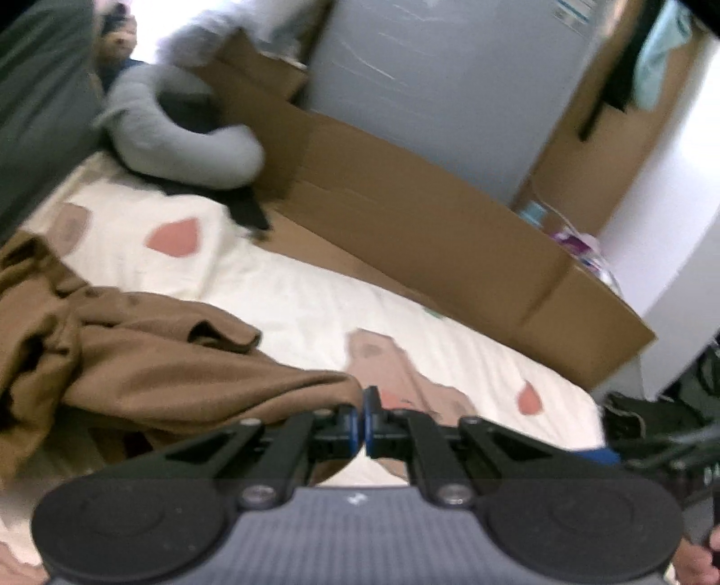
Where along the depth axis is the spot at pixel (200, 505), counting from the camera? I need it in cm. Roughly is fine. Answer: 5 centimetres.
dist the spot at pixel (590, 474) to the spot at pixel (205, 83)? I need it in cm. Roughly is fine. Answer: 70 centimetres.
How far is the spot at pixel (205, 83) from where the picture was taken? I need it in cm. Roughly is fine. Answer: 46 centimetres.
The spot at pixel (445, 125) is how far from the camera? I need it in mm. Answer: 493 millimetres.
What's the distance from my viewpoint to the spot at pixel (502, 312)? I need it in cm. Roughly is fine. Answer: 58 centimetres.
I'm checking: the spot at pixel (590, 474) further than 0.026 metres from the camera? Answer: Yes.
